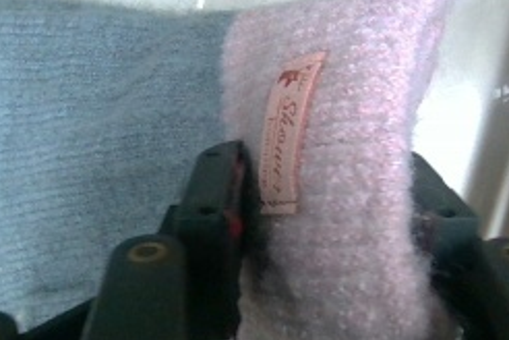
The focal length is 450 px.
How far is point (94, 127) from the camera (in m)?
0.13
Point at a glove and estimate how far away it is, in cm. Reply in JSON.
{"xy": [354, 164], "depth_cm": 8.2}
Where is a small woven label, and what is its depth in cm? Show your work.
Location: (292, 129)
Edge pixels: (271, 215), (300, 58)
Span in pixels = sqrt((300 - 271)^2 + (215 - 58)^2) = 160 px
Actual span ≈ 3.2 cm
Distance = focal length * actual span / span in pixels = 450 * 3.2 / 160 = 9.0 cm
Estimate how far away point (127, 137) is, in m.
0.12
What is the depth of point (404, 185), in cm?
8.0
